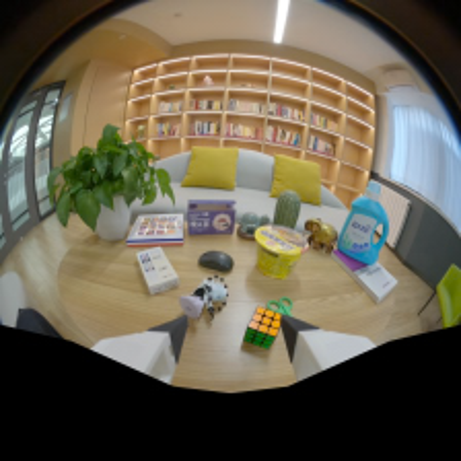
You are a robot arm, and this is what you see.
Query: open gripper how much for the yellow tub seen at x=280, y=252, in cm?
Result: Around 10.5cm.
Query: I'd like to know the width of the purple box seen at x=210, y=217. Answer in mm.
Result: Around 153mm.
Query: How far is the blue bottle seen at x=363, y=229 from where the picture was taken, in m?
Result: Around 0.472m.
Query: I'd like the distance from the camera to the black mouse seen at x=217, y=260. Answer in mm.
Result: Around 461mm.
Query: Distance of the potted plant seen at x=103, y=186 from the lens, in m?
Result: Around 0.374m.
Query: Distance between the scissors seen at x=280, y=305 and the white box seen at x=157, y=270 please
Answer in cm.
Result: Around 30.1cm.
